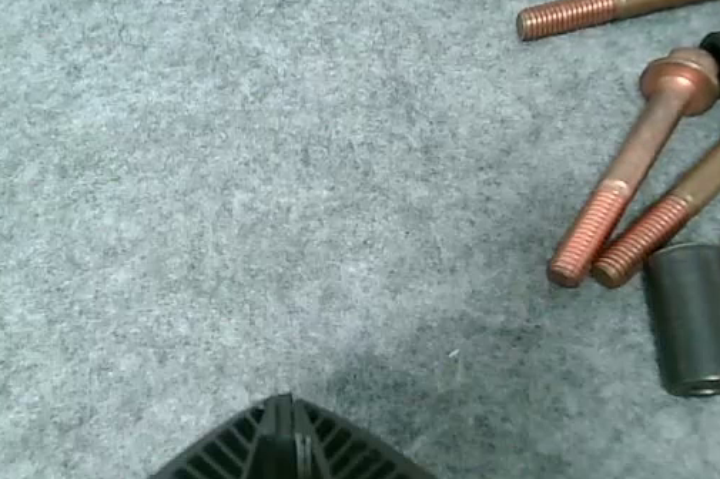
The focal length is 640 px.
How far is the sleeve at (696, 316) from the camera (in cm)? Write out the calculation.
Actual size ~ 3.6 cm
Opposite edges: (685, 245), (710, 395)
Apparent size = sqrt((710 - 685)**2 + (395 - 245)**2) = 152 px
Depth = focal length * actual size / apparent size = 640 * 3.6 / 152 = 15.2 cm
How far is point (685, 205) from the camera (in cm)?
16.5
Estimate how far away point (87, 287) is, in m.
0.181
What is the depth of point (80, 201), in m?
0.191
